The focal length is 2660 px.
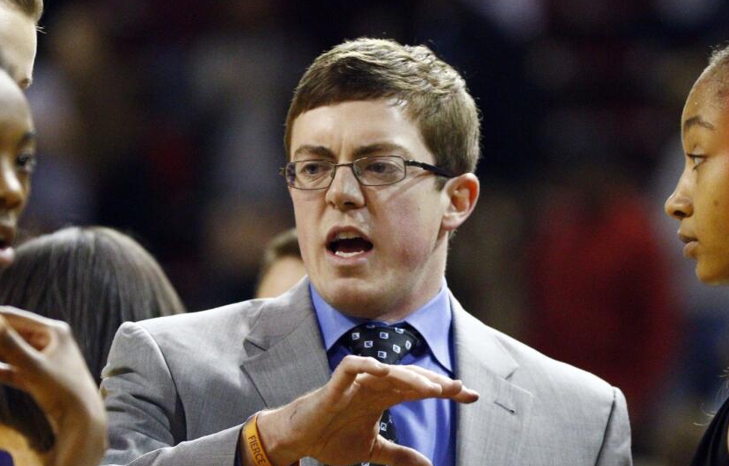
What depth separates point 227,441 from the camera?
5.18m

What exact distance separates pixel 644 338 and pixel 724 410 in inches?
345

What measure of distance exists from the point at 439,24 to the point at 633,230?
191 cm

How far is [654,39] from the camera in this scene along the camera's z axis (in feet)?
53.4

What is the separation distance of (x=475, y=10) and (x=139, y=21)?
2.41 m

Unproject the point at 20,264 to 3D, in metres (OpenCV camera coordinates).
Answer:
(-0.88, 0.08, 6.81)

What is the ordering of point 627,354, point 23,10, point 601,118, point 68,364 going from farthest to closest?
point 601,118 → point 627,354 → point 23,10 → point 68,364

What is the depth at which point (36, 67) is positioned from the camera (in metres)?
14.5

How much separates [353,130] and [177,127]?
9170mm

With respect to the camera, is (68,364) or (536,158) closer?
(68,364)

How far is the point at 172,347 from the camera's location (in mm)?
5996

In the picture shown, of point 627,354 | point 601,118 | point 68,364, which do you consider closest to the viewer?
point 68,364

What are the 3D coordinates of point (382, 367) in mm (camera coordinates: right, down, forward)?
(30, 233, 4625)

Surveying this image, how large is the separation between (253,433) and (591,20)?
39.9 feet

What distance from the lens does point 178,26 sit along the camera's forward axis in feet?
53.3

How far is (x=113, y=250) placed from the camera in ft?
22.8

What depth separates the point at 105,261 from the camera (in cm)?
685

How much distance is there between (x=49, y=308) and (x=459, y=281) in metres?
7.43

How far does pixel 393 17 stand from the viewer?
1584cm

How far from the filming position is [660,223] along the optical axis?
1437 cm

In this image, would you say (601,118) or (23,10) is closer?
(23,10)

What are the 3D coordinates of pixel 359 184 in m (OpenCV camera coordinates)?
(-0.01, -0.11, 6.24)

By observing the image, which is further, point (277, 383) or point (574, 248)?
point (574, 248)
